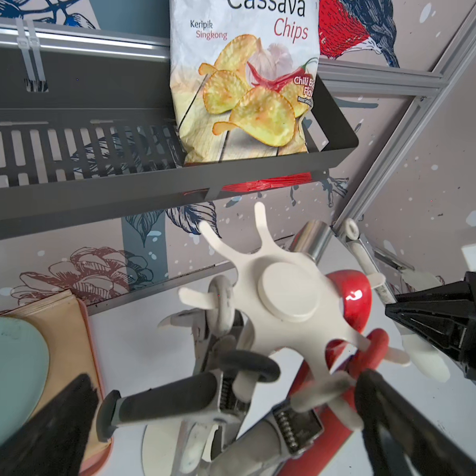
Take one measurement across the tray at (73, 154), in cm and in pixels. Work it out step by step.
Physical size ≈ 14.1 cm
Edge pixels: (131, 214), (143, 58)
Apparent size = sqrt((143 - 131)^2 + (214 - 58)^2) = 156 px
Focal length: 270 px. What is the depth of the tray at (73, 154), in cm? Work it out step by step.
Depth = focal length * physical size / apparent size = 270 * 14.1 / 156 = 24.4 cm
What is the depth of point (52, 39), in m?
0.221
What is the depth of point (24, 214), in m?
0.193
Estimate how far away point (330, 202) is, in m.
0.816
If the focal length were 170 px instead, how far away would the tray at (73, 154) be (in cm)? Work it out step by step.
Depth = focal length * physical size / apparent size = 170 * 14.1 / 156 = 15.4 cm
